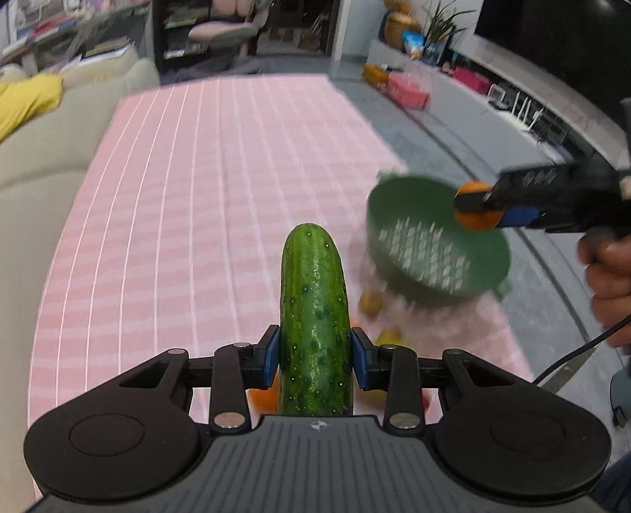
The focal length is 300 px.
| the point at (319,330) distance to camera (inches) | 4.9 |
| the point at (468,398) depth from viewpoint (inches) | 2.5 |
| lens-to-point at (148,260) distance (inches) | 13.7 |
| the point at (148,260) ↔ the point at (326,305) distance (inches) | 12.2 |
